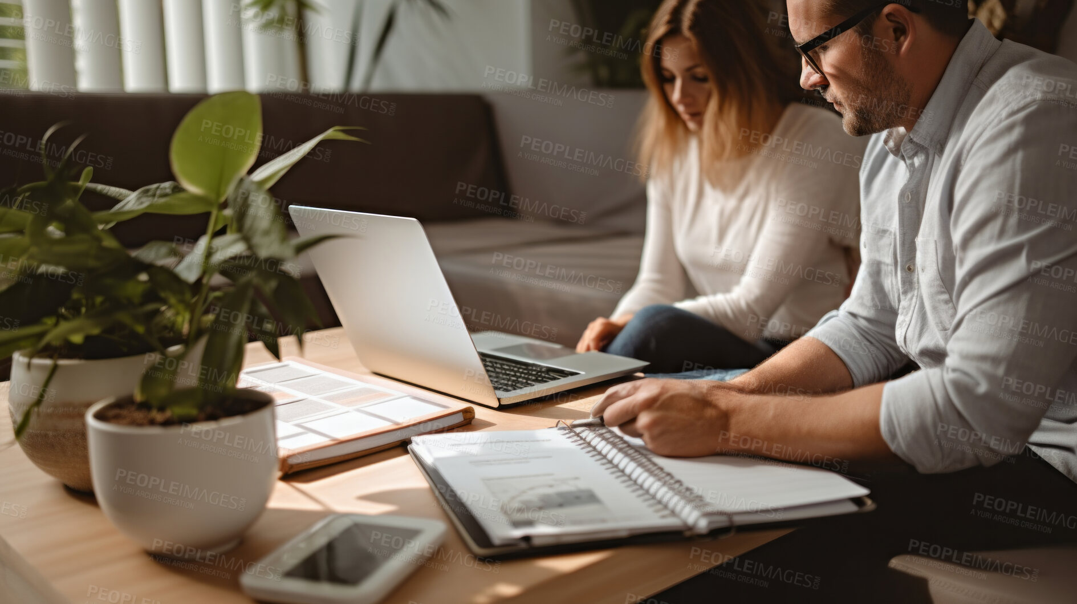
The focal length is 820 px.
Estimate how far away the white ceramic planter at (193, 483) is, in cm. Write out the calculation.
Edge pixels: (90, 470), (278, 470)
Physical size ~ 13.8 cm
Size in the image = 278 - 90 = 188 px
Depth = focal length * physical size / size in the image = 820 * 13.8 / 188 = 60.2 cm
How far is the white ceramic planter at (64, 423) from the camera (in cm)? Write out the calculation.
Edge pixels: (13, 361), (154, 361)
Physical size ~ 12.4 cm
Size in the image = 154 - 13 = 141 px
Depth = focal length * physical size / size in the image = 820 * 12.4 / 141 = 72.1 cm
